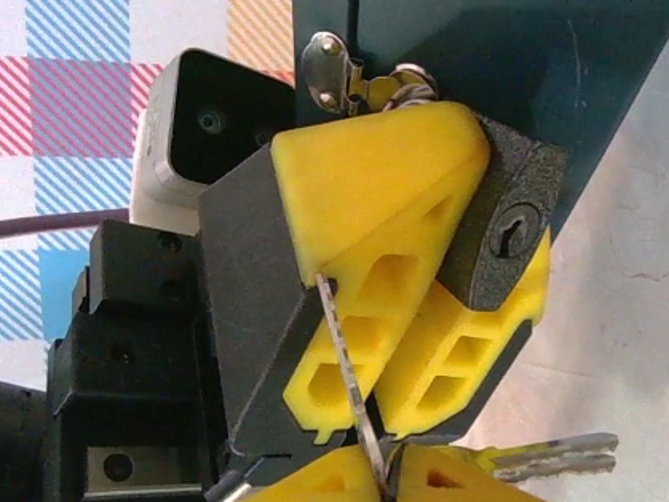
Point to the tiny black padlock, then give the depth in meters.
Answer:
[505, 232], 0.107 meters

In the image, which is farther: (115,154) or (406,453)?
(115,154)

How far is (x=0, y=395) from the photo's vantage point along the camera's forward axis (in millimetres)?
187

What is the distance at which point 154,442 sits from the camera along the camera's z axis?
0.137 m

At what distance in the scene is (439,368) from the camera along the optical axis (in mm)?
123

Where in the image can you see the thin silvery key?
(350, 368)

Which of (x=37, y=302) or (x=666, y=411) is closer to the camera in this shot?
(x=666, y=411)

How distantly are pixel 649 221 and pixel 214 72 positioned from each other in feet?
0.551

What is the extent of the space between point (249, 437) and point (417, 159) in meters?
0.057

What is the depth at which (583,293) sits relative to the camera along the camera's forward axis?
28.0cm

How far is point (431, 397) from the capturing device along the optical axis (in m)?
0.132

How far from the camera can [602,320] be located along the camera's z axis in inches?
10.44

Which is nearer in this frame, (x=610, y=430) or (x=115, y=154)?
(x=610, y=430)

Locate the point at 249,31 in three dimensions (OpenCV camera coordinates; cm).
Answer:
(-8.0, -21.0, 60.5)

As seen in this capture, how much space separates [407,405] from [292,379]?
1.21 inches

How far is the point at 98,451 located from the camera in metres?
0.130

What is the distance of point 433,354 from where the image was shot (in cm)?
11.7

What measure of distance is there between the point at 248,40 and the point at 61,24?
165mm

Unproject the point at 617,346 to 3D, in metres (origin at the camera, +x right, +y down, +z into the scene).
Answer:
(0.118, 0.040, 0.255)
